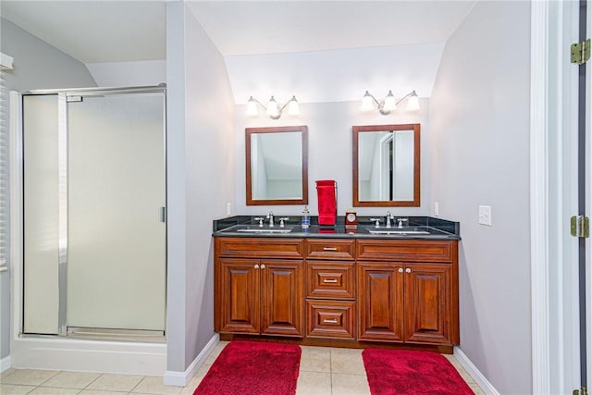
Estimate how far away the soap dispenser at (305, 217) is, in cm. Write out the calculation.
Edges: (306, 205), (306, 229)
Real size ≈ 24.1 cm
Size in pixels = 229 - 205 = 24 px
Focal length ≈ 270 px
Depth = focal length * real size / size in pixels = 270 * 24.1 / 24 = 271.1 cm
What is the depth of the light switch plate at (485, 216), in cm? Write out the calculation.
Edges: (485, 205), (485, 225)
Real size ≈ 12.4 cm
Size in pixels = 225 - 205 = 20 px
Depth = focal length * real size / size in pixels = 270 * 12.4 / 20 = 167.4 cm
